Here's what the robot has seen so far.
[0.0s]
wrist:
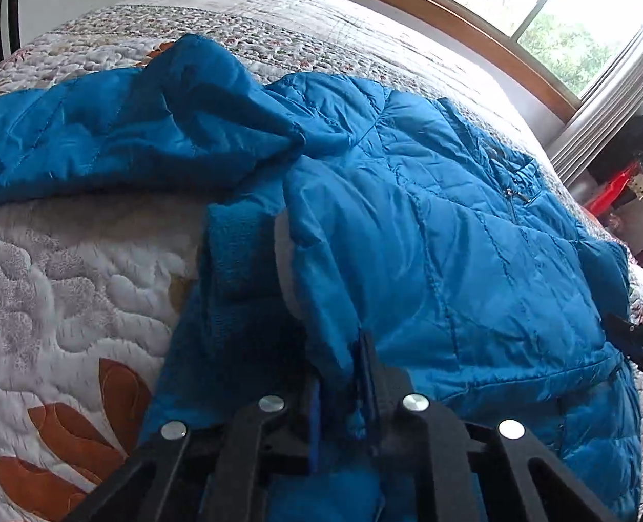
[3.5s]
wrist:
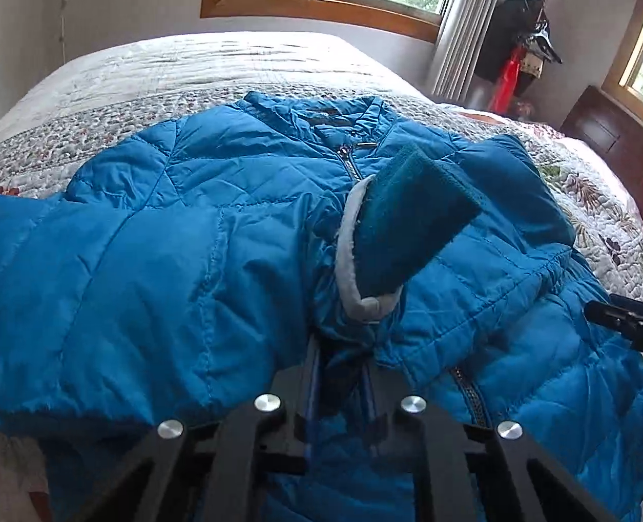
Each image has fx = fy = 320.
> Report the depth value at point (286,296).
About 13.6 centimetres.
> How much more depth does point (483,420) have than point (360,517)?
About 3.3 centimetres.
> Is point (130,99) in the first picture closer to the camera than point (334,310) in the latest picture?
No.
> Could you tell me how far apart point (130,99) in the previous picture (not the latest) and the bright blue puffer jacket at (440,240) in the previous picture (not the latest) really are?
About 23.1 centimetres.
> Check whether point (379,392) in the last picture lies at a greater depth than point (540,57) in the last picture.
No.
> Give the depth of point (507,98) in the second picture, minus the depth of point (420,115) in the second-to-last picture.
144.6 centimetres.
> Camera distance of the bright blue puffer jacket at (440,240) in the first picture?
About 16.2 centimetres.
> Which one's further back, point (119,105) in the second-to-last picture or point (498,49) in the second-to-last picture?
Point (498,49) in the second-to-last picture.
